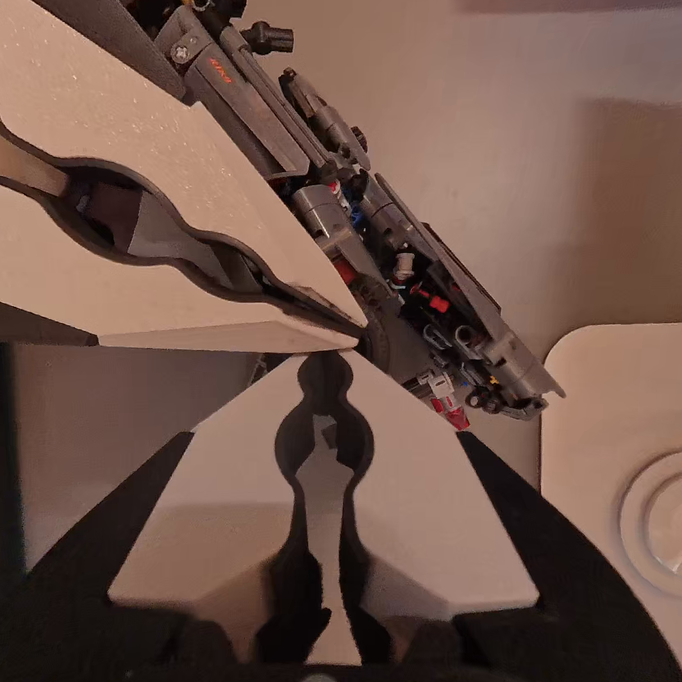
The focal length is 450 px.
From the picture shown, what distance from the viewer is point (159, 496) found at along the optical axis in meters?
0.076

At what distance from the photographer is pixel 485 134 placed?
0.916 ft

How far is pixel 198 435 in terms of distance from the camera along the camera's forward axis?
0.297 feet

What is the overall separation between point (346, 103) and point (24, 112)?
0.712 ft

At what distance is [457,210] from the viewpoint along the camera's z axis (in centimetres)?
27.7

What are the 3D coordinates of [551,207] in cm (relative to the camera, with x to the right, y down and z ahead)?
(12.0, -7.4, 27.5)

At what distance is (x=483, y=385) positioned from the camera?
0.649ft

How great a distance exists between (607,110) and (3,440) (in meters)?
0.409

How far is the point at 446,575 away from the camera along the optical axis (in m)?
0.064

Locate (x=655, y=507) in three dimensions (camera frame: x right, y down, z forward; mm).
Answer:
(175, 95, 249)

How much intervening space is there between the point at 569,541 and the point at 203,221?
9.8 cm

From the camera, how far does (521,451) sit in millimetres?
267

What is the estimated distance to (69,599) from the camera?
58 mm

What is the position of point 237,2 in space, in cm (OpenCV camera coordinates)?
(-3.4, -10.8, 16.1)

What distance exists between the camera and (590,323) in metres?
0.269
